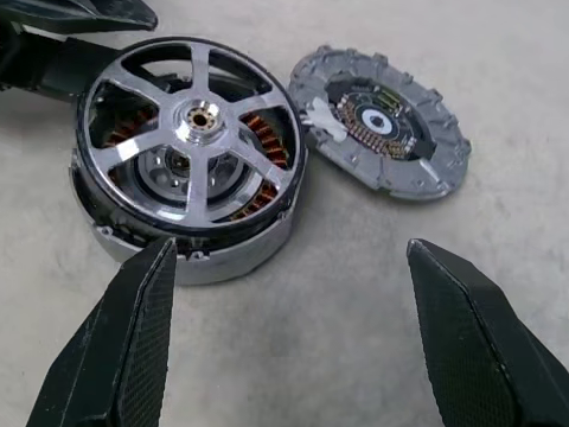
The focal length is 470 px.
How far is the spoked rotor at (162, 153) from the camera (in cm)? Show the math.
Real span ≈ 8.0 cm
Endpoints: (76, 132), (300, 188)
Span in the image = √((300 − 76)² + (188 − 132)²) = 231 px
Depth = focal length × real span / span in the image = 470 × 8.0 / 231 = 16.3 cm
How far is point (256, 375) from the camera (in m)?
0.161
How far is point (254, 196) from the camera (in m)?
0.168
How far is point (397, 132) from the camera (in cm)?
21.1
